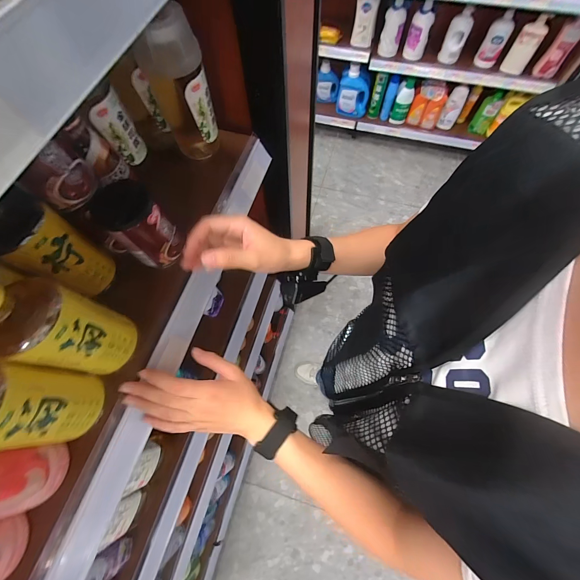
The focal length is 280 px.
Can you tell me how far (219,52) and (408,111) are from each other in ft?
4.426

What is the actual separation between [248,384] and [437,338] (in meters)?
0.232

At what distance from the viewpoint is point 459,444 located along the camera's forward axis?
0.194m

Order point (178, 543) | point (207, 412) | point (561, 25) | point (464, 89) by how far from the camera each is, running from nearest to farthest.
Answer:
point (207, 412), point (178, 543), point (561, 25), point (464, 89)

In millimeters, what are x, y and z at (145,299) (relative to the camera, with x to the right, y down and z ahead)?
(-208, 14, 406)

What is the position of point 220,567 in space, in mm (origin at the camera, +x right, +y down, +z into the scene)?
(-257, 1032, 1063)

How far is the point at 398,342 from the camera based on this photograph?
29.4 centimetres

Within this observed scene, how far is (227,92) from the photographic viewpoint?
49.9 centimetres

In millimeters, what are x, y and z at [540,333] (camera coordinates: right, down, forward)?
(156, 27, 176)

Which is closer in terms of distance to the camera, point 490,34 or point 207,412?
point 207,412

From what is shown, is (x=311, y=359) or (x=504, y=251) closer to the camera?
(x=504, y=251)

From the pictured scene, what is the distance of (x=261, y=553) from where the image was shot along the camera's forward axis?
3.559 ft

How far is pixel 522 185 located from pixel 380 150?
1619mm

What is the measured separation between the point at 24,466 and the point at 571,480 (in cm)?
40.4

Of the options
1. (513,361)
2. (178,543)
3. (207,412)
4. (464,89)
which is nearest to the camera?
(513,361)

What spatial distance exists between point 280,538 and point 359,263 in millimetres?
1223

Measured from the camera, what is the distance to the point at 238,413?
0.345 meters

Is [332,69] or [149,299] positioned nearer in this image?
[149,299]

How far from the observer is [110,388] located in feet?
1.117

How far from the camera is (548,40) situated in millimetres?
1085

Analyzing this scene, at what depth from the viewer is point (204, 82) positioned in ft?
1.206

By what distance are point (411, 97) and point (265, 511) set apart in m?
1.975

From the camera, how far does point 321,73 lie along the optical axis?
142.0 cm
